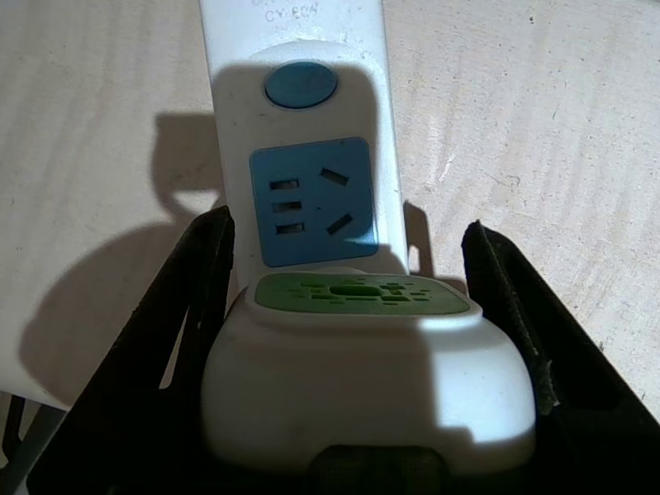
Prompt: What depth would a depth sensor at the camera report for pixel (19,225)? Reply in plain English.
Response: Looks like 181 millimeters.

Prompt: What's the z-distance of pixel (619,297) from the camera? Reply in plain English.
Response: Maybe 174 millimeters.

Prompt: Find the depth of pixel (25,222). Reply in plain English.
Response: Pixel (25,222) sits about 181 millimeters away.

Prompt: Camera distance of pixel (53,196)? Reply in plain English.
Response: It's roughly 179 millimeters from the lens.

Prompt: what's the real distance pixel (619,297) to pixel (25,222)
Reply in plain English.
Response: Best guess: 202 millimeters.

